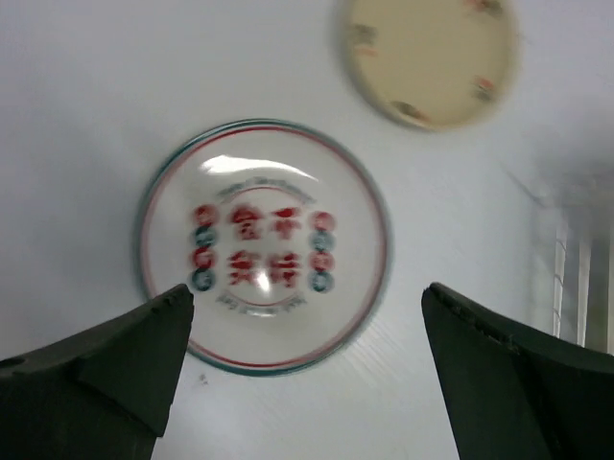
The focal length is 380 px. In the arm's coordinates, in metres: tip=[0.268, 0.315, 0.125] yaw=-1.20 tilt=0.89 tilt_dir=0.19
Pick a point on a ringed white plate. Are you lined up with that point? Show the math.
Ringed white plate: pixel (263, 216)
Where the gripper would land if it went straight down: (271, 271)
Error right in the image ≈ -0.006 m
Error up in the image ≈ 0.040 m
Image right, in the arm's axes = (cos(yaw), sin(yaw)) = (cos(-1.20), sin(-1.20)) = (0.362, -0.932)
Image up, in the arm's axes = (-sin(yaw), cos(yaw)) = (0.932, 0.362)
Move = error right · image right + error up · image up = -0.006 · (0.362, -0.932) + 0.040 · (0.932, 0.362) = (0.035, 0.020) m
Target = tip + move = (0.268, 0.315) + (0.035, 0.020) = (0.303, 0.335) m
Distance to move = √(0.035² + 0.020²) = 0.040 m
Lined up (within 0.02 m)? 0.040 ≥ 0.02, so no
